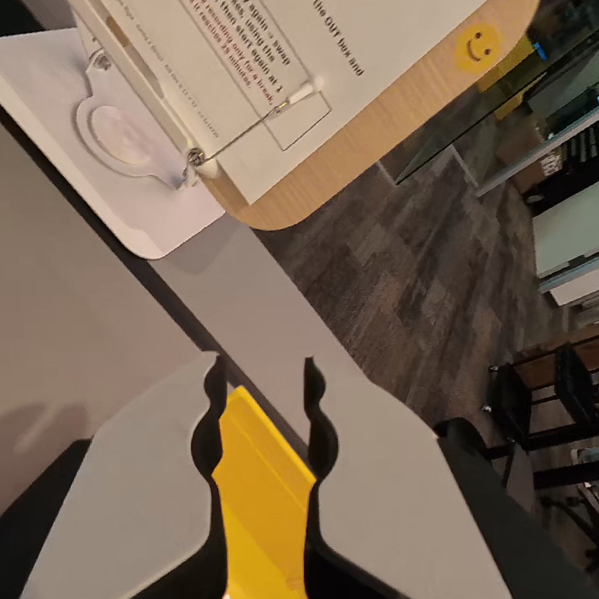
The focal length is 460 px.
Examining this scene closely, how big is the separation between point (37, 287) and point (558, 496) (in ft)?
9.81

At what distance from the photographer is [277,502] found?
0.34 m

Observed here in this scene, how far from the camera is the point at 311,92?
0.33 metres

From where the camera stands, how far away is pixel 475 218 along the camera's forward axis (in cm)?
359.4

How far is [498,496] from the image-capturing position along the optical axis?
7.9cm

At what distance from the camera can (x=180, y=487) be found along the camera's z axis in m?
0.08

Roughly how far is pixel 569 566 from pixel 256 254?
510 millimetres

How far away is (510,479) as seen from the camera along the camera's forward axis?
3.039 feet

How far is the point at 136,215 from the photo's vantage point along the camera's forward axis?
45.6cm

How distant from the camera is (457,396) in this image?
7.457ft

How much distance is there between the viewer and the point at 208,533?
68 mm

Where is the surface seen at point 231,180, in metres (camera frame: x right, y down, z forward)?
(-0.049, -0.079, 0.347)

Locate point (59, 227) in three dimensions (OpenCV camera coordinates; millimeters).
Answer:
(-204, -55, 396)

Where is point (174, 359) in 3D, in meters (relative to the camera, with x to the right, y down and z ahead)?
(-0.115, 0.058, 0.413)
